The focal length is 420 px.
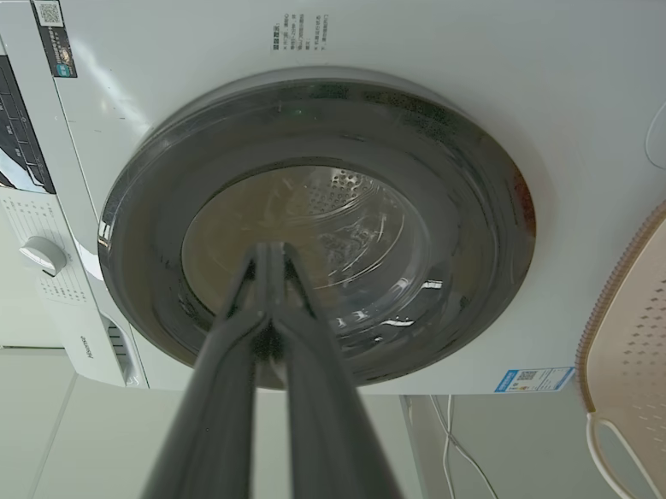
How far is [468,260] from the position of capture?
516mm

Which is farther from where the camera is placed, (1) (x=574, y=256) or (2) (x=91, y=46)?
(1) (x=574, y=256)

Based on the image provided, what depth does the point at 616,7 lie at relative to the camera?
381mm

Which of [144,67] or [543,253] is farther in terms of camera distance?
[543,253]

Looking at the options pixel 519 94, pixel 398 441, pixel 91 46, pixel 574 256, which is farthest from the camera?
pixel 398 441

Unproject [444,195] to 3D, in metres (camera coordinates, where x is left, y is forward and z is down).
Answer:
(-0.111, 0.452, -0.055)

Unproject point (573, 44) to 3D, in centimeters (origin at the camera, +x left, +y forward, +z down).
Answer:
(-21.0, 39.8, -18.1)

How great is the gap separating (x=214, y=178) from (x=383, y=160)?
0.541ft

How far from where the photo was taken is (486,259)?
510 mm

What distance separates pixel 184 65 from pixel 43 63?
12.9 cm

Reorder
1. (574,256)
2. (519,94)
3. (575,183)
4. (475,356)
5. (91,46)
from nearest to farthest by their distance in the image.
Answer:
(91,46), (519,94), (575,183), (574,256), (475,356)

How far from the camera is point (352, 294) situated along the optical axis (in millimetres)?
644

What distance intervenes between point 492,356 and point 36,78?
27.72 inches

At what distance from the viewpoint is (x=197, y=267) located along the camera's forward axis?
0.531m

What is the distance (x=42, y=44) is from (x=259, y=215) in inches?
11.74

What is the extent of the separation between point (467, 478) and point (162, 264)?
112.5 centimetres

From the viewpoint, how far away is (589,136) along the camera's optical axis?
0.462 meters

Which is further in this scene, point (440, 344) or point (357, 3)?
point (440, 344)

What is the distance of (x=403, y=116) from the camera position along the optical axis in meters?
0.371

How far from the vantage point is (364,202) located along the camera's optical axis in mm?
548

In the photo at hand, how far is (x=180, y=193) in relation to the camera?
0.405 metres

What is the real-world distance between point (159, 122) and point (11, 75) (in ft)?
0.463

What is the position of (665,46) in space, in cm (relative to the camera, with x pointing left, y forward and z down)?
(-29.7, 41.1, -18.3)
